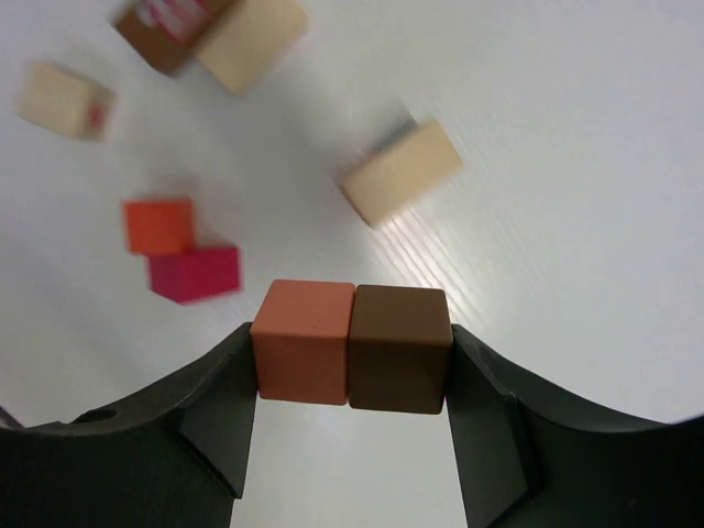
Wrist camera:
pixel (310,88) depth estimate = 25.3 cm
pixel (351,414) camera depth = 30.6 cm
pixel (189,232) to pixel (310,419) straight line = 15.3 cm
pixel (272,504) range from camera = 31.8 cm
